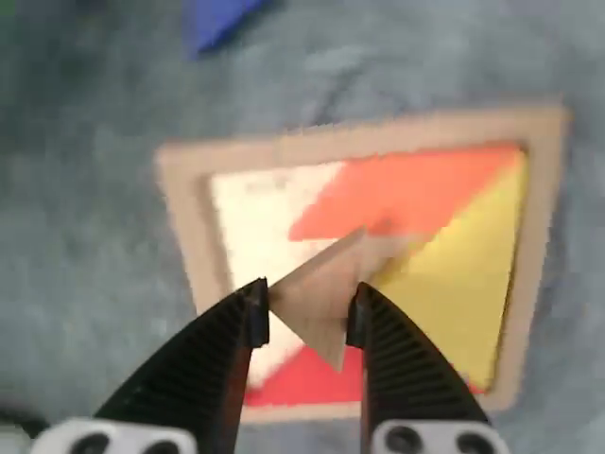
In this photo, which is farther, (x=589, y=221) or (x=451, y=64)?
(x=589, y=221)

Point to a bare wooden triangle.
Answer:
(326, 283)

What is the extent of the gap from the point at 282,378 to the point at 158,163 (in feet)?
0.309

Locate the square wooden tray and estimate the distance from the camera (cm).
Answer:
[180,217], 13.6 cm

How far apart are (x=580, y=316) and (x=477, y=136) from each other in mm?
91

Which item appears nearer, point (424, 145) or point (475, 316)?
point (424, 145)

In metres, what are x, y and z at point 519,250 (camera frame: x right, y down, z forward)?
(0.069, 0.008, 0.143)

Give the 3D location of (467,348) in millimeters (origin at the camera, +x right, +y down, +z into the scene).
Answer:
(59, 46, 162)

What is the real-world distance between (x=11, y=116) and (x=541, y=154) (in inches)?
6.33

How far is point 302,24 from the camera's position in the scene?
0.120m

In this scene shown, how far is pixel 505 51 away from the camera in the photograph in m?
0.124

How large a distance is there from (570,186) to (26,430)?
24.2cm

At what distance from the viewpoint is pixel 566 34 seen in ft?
0.401

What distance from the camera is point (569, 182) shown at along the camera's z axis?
141 millimetres

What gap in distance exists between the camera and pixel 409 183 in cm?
13.2

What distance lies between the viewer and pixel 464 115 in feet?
0.413

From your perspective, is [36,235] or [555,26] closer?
[555,26]

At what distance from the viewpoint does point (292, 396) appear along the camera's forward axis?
171 millimetres

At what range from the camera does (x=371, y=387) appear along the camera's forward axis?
0.087 meters
